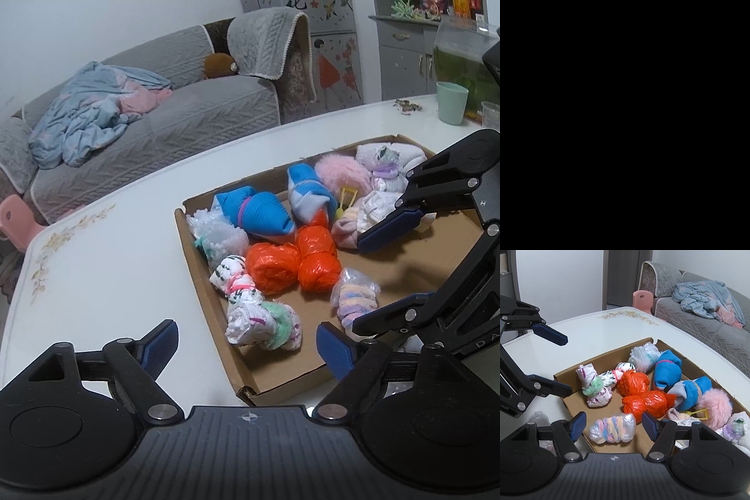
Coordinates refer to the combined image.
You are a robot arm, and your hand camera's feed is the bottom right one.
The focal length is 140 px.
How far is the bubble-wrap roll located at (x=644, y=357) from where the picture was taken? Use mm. 249 mm
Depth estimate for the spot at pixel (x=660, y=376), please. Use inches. 9.1 in
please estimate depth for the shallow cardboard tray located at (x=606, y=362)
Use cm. 25.2 cm
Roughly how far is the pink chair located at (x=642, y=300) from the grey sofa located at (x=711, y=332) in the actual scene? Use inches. 24.0 in
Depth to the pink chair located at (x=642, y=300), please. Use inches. 42.1 in
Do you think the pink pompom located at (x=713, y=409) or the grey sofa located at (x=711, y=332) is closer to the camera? The pink pompom
